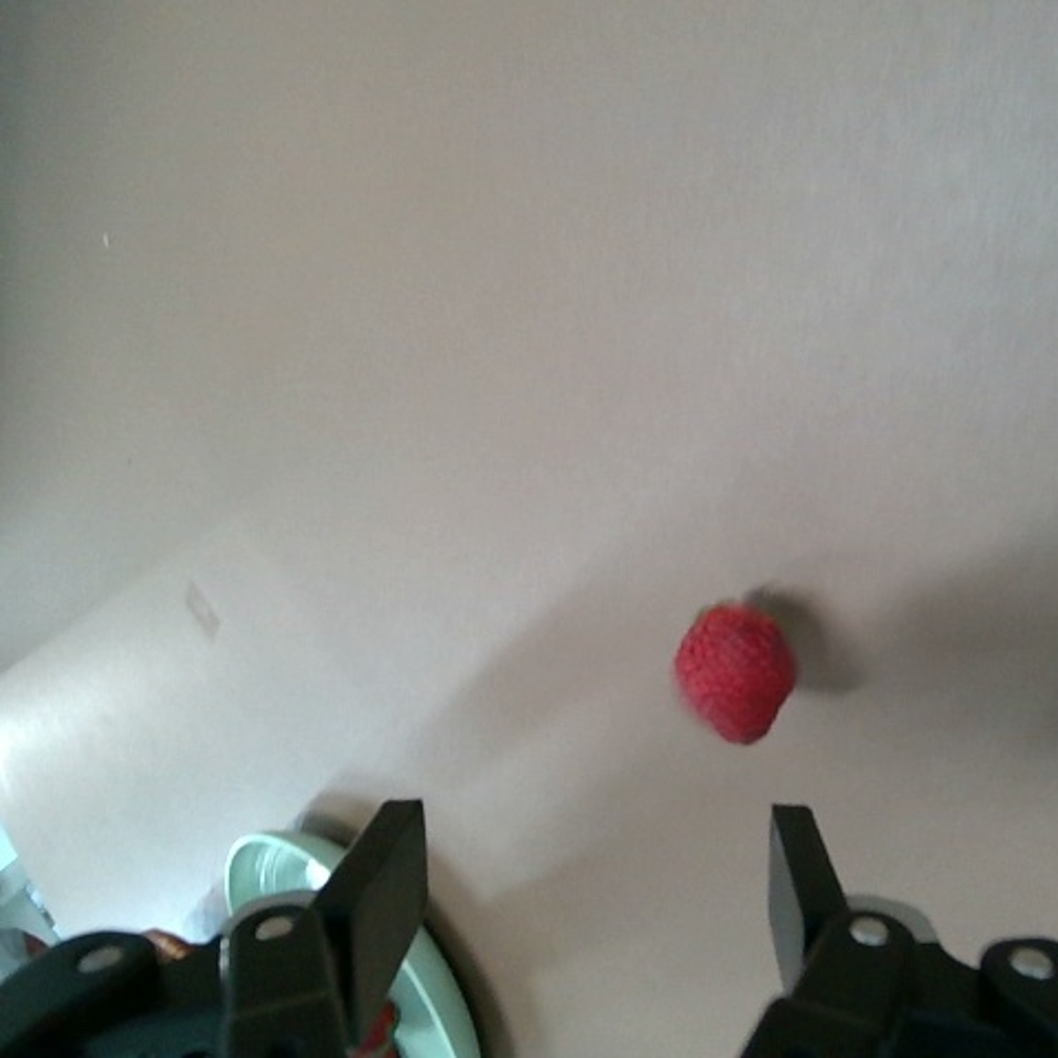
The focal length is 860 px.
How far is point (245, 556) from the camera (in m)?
0.42
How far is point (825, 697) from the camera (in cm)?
23.9
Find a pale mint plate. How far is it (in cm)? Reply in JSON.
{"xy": [278, 860], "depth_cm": 46.2}
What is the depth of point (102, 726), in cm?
63.9
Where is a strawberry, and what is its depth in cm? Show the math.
Pixel: (732, 666)
Edge pixels: (705, 719), (766, 615)
Size in pixels = sqrt((766 - 705)^2 + (719 - 615)^2) = 121 px
Real size ≈ 3.2 cm
Depth = focal length * real size / size in pixels = 860 * 3.2 / 121 = 22.7 cm
